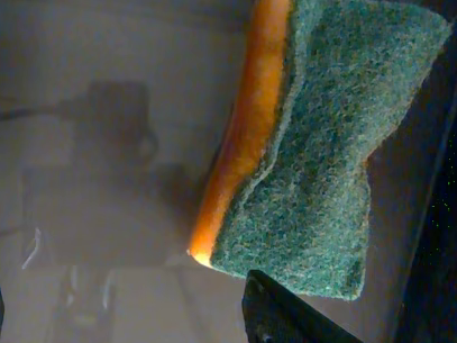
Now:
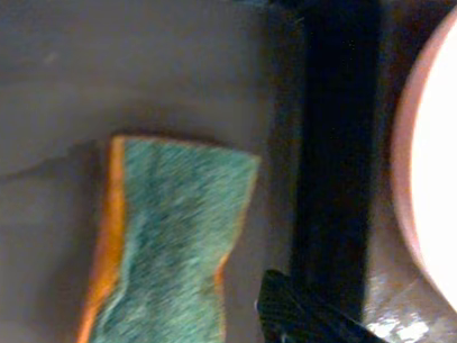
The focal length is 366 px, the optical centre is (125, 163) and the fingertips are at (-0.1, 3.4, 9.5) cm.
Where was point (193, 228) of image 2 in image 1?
[367, 99]
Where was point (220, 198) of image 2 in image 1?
[401, 67]
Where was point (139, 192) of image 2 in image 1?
[305, 55]
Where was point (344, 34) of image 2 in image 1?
out of view
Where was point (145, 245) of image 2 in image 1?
[297, 121]
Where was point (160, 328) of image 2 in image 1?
[313, 209]
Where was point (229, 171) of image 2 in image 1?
[418, 35]
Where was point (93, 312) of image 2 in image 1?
[232, 189]
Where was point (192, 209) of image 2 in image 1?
[368, 77]
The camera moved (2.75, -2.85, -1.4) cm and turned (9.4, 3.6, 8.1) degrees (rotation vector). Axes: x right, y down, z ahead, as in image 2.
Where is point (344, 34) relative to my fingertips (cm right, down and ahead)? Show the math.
Same point in image 1: out of view, so can't triangulate
Estimated depth ≈ 14.9 cm
Right of the camera = (x - centre x) * depth / focal length = (344 - 125) * 14.9 / 366 = 8.9 cm
Down from the camera = (y - centre y) * depth / focal length = (34 - 163) * 14.9 / 366 = -5.3 cm
From the fingertips = (right, down, depth) - fingertips = (8.9, -5.3, 14.9) - (-0.1, 3.4, 9.5) = (9.0, -8.7, 5.4) cm
Between the fingers? no
